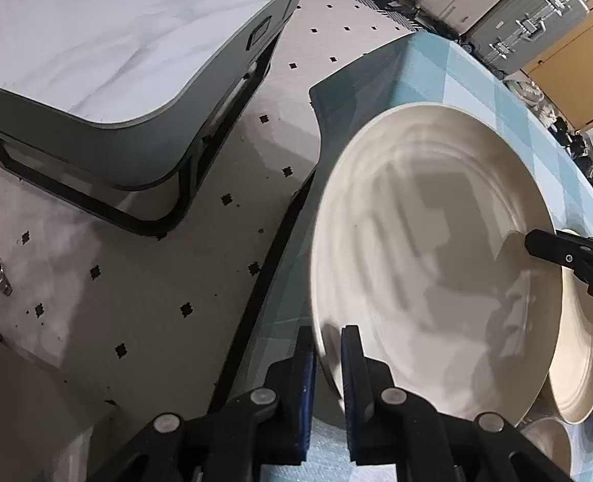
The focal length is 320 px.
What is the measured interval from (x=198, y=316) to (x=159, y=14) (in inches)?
19.25

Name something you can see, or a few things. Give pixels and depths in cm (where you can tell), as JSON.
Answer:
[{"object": "floor", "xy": [76, 246], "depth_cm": 50.1}, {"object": "small bowl", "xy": [550, 436]}]

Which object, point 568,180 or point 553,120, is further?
point 553,120

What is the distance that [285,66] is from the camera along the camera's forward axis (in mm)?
792

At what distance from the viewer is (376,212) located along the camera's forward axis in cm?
15.4

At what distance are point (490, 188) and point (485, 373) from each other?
12.3 centimetres

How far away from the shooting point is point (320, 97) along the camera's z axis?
1.347 ft

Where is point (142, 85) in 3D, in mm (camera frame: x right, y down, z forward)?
(-155, -152, 256)

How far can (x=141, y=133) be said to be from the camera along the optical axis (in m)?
0.271

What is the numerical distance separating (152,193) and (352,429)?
1.976ft

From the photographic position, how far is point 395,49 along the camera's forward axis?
28.5cm

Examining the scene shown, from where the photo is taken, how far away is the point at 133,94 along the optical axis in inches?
9.88

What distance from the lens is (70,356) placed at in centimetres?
44.1

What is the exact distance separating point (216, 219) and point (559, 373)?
1.971ft

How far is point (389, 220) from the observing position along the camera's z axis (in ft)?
0.511

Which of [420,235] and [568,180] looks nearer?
[420,235]

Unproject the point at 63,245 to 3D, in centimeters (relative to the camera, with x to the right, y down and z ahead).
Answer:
(-45.7, 0.3, 49.2)

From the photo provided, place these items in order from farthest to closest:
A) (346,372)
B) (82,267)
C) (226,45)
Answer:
(82,267), (226,45), (346,372)
